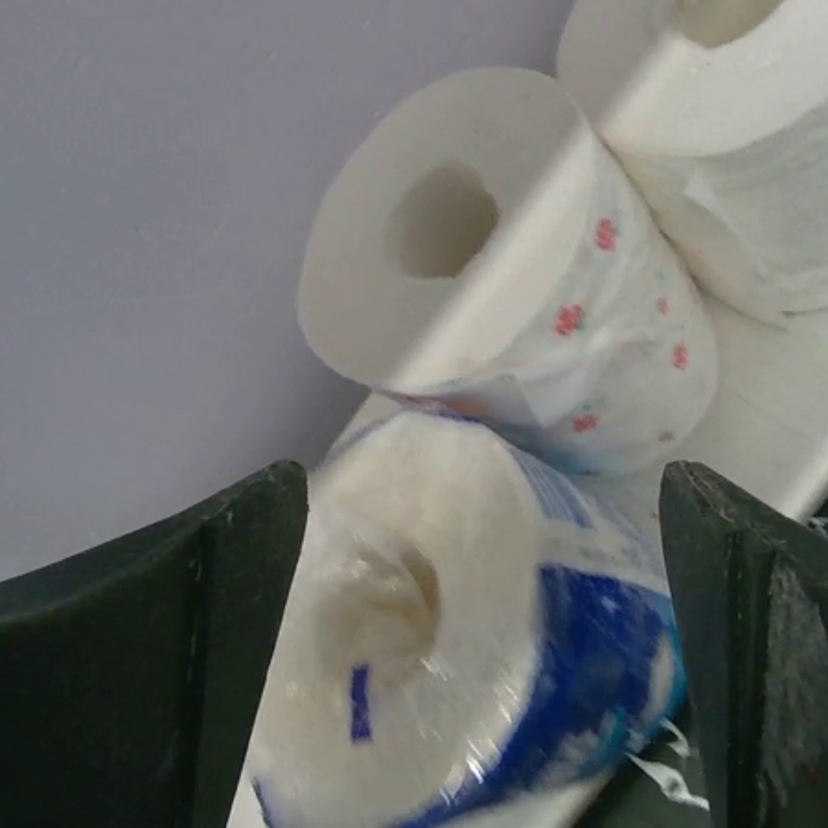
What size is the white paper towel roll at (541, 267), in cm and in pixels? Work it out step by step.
True size ≈ 14.7 cm
Endpoints: (336, 179), (715, 342)
Apparent size = √((715 − 336)² + (342 − 179)²) = 413 px
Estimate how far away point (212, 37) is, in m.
0.270
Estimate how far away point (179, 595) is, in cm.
8.9
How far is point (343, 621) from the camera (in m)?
0.189
